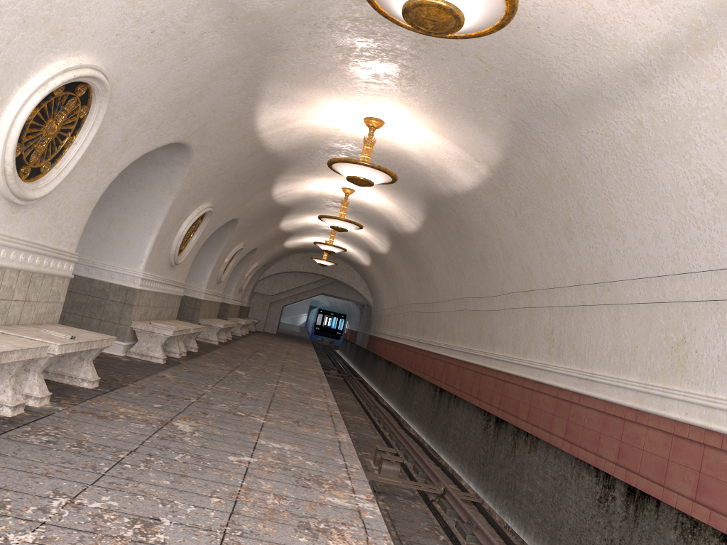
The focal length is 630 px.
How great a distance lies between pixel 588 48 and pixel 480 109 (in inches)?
84.1

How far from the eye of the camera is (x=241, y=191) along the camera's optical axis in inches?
459

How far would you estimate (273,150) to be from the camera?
10.1 m

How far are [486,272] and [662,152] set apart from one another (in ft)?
18.7

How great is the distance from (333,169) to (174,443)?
5181 mm

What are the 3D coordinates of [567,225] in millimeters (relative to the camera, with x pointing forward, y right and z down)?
(7231, 2344, -542)

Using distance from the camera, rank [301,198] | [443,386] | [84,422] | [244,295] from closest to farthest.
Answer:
[84,422] → [443,386] → [301,198] → [244,295]

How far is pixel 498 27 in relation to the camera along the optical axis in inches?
162

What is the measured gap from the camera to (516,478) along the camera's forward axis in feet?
28.0

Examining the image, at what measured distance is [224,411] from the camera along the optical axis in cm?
638

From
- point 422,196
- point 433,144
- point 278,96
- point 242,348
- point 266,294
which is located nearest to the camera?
point 278,96

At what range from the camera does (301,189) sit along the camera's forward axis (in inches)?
540

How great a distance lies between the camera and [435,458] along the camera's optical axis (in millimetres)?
11944

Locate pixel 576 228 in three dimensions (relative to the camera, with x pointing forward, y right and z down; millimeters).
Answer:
(7061, 2385, -498)

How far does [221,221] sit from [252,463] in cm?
864

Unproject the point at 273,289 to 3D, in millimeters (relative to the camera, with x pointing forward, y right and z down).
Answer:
(28482, -4063, 787)

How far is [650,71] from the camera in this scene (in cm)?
468

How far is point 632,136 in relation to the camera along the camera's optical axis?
535 centimetres

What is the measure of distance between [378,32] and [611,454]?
15.5 feet

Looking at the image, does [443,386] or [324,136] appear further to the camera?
[443,386]

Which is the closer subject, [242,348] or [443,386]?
[443,386]

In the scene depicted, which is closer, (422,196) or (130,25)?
(130,25)

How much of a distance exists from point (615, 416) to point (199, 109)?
17.9 feet
